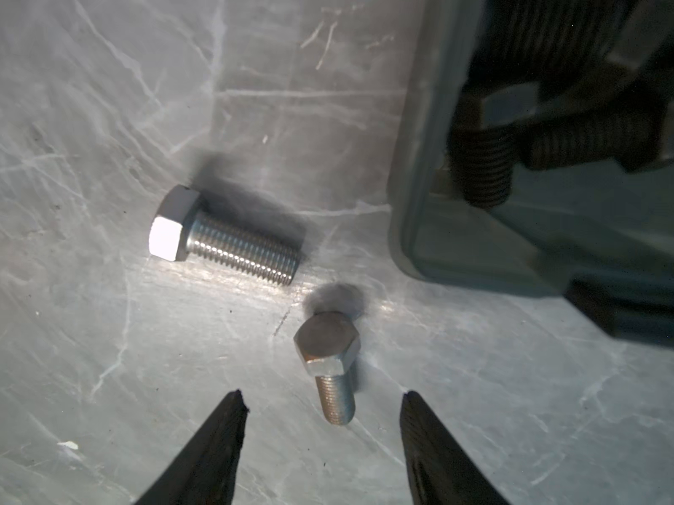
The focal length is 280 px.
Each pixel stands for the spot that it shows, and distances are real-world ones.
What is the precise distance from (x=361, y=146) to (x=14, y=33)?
123 mm

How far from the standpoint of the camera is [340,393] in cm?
12.5

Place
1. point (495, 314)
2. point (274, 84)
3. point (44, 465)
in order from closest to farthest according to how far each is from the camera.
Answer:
point (274, 84), point (495, 314), point (44, 465)

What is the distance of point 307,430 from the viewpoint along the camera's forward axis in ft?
0.515

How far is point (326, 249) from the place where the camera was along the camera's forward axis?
11.4cm

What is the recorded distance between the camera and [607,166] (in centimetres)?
9.4

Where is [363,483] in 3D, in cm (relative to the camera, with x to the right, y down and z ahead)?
(1.5, 12.8, 17.2)

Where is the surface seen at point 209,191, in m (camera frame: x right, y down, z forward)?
(-0.049, -0.022, 0.106)

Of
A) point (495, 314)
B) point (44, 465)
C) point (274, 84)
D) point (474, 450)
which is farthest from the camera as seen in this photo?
point (44, 465)

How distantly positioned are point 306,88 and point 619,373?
0.172 m

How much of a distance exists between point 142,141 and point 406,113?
9.5 centimetres

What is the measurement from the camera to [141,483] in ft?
0.608

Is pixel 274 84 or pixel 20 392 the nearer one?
pixel 274 84

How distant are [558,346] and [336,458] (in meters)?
0.126

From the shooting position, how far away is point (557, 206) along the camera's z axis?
10.0 centimetres

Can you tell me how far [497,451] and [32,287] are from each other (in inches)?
9.67

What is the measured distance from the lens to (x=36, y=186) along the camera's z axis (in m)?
0.108

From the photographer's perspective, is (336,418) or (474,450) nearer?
(336,418)

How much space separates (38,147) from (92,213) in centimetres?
2.8

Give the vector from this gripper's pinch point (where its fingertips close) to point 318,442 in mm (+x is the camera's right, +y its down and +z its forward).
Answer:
(-5, 51, 65)

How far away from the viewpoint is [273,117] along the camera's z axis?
9.5 centimetres

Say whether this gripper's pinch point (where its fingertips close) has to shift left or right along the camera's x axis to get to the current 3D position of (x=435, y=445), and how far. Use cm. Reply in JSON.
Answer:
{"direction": "right", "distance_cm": 3.0}

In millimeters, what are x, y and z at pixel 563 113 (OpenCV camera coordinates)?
(62, -36, 81)

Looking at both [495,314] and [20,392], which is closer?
[495,314]

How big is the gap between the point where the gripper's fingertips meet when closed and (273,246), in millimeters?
54

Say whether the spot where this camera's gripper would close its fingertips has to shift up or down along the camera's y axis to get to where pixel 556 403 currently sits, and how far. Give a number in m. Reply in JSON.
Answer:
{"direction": "down", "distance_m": 0.019}

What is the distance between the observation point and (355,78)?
9.0 centimetres
